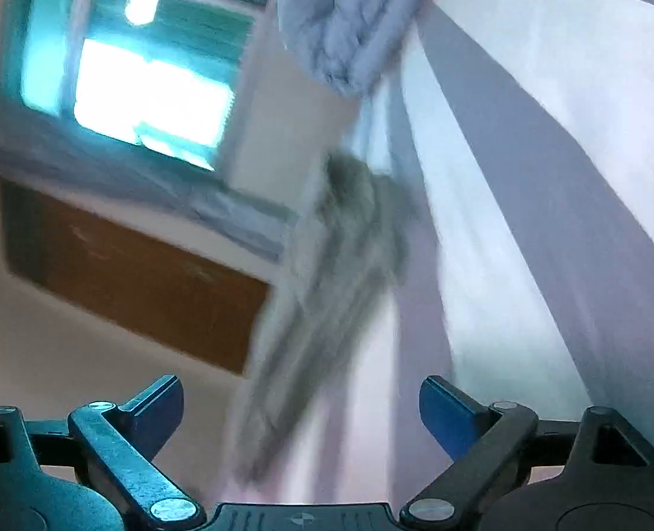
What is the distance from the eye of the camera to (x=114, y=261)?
2.167 metres

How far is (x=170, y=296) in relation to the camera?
2.261m

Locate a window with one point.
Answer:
(139,66)

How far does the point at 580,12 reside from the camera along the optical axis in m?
0.137

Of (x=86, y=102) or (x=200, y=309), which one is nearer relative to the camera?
(x=86, y=102)

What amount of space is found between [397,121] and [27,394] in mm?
2470

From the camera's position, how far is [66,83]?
168.1 centimetres

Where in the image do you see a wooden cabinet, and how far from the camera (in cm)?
(139, 283), 223.7 cm

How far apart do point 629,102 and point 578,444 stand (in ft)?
0.331

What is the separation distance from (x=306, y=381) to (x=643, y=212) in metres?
0.287

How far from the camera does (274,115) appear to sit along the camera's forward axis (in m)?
1.666

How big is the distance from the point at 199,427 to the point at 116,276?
0.976 metres

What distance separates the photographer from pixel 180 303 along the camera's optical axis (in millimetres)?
2282

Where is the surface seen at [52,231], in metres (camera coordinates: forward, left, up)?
(2.084, 1.516, 0.196)

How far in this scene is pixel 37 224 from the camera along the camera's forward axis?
6.791 ft

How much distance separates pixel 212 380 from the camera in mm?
2491

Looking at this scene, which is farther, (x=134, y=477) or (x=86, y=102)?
(x=86, y=102)

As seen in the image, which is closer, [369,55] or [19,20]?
[369,55]

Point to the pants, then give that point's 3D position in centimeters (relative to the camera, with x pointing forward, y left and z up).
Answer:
(333,295), at (30.8, -0.5, -2.1)

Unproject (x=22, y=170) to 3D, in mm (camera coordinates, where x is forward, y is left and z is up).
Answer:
(1793, 1532, 490)
